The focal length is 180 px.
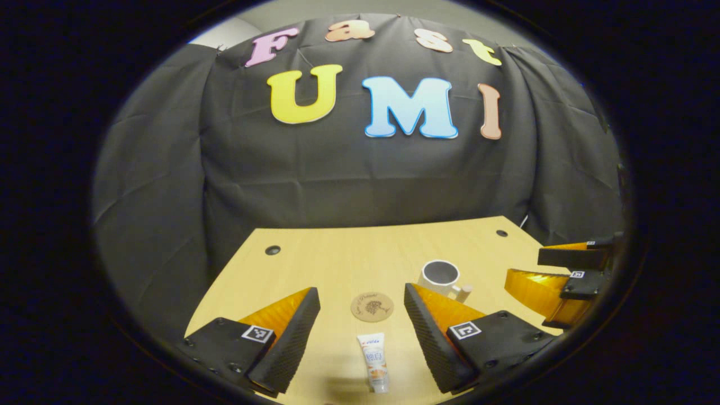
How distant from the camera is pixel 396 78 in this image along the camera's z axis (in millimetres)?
604

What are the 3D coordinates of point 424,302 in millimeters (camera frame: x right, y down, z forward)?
(44, 76, 102)

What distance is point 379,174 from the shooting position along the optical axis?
75.3 cm

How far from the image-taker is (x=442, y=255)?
1.702 ft

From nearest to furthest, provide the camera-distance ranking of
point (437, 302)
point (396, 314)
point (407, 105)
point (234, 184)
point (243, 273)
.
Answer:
point (437, 302) → point (396, 314) → point (243, 273) → point (407, 105) → point (234, 184)

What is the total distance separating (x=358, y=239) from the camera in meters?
0.636

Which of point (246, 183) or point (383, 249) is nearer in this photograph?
point (383, 249)

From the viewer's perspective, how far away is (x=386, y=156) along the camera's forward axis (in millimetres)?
733

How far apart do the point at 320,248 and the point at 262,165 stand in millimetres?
513

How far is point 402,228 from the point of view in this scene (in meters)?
0.699

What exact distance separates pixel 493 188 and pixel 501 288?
0.598 metres

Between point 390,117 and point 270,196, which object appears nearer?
point 390,117

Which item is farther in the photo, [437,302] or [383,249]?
[383,249]

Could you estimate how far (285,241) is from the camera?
62.0 cm

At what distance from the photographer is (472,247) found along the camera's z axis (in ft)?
1.733

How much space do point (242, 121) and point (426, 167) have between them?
92.5 centimetres

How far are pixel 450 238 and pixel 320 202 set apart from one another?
0.563 m

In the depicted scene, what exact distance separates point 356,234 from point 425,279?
1.259 feet

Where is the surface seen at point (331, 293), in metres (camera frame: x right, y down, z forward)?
(-0.072, 0.247, 0.398)

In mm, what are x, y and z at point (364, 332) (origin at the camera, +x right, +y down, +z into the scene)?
(10, 295, 284)

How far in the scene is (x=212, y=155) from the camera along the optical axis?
0.685 m

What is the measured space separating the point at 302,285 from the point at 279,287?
0.213ft

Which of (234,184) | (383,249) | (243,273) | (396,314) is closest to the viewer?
(396,314)
